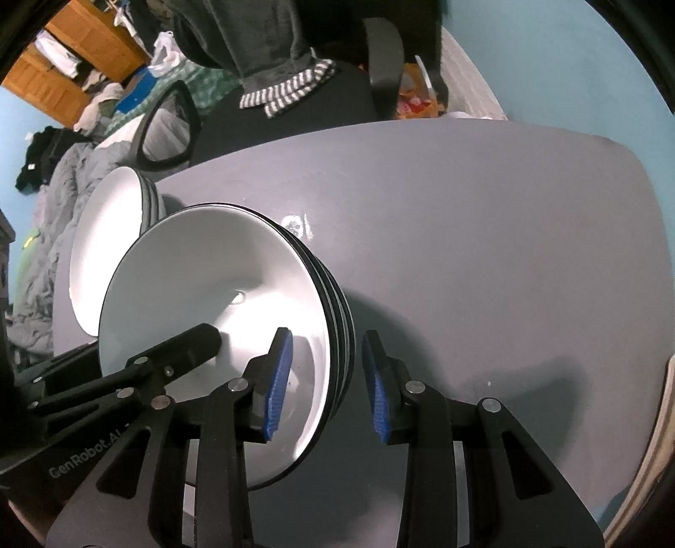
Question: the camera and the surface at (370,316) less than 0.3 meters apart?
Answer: Yes

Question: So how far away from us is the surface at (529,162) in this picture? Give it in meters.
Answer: The depth is 0.140 meters.

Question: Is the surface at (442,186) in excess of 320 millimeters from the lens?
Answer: No

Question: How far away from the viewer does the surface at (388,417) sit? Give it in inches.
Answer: About 2.6 inches.

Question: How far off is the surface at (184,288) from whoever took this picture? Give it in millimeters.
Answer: That's 121 millimeters.

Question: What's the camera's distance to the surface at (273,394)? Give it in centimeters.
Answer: The depth is 7.3 centimeters.

